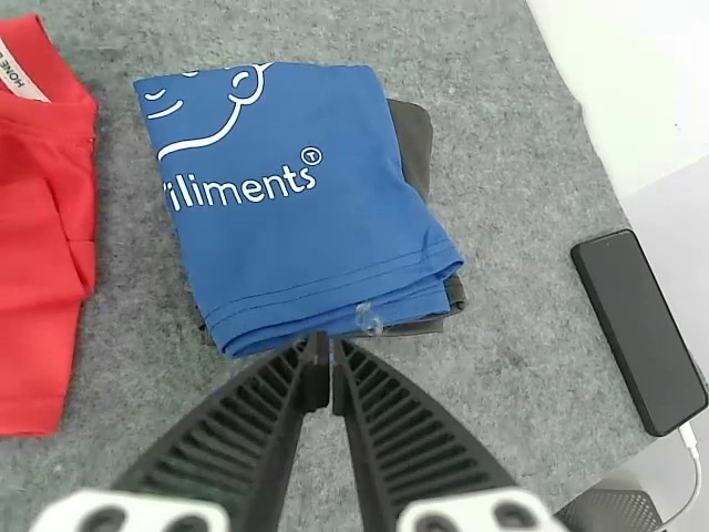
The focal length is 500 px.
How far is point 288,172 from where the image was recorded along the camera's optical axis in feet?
0.96

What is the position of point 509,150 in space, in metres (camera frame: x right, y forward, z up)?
(0.123, 0.430, 0.100)

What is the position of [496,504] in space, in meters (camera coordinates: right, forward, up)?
(0.020, 0.075, -0.036)

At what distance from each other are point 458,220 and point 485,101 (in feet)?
0.42

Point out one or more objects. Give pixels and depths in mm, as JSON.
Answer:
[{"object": "folded blue shirt", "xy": [283, 188], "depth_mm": 286}, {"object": "black phone", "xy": [636, 334], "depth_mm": 414}, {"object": "dark folded shirt", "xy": [418, 139], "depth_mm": 339}]

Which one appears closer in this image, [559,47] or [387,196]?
[387,196]

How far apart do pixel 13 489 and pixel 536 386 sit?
31.5 centimetres

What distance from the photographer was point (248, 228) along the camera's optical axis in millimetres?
264

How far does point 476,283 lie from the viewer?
1.212 ft

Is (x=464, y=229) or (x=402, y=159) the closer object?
(x=402, y=159)

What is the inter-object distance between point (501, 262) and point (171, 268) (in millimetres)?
239

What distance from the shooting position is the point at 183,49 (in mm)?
321

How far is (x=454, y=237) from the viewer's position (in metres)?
0.37

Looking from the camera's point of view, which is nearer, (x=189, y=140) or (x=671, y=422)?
(x=189, y=140)

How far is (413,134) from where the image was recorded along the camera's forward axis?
337 mm

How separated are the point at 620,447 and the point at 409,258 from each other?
0.781ft

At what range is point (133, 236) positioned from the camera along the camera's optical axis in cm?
27.2

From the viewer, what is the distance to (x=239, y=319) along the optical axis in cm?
23.4
